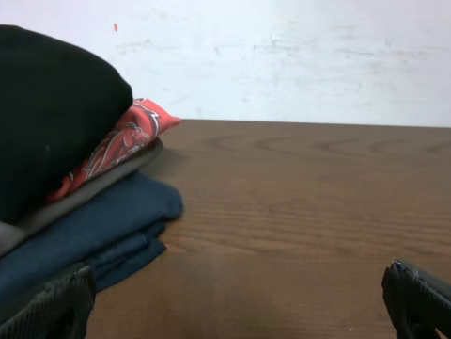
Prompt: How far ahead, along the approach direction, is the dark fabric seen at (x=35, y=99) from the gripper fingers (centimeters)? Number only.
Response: 14.8

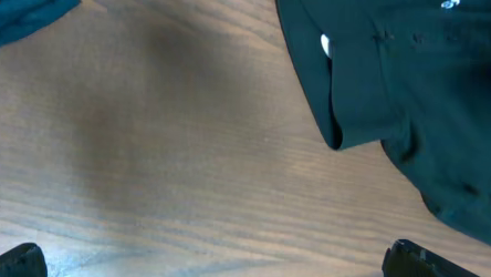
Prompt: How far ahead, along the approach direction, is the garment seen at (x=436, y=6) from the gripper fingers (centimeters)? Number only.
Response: 31.7

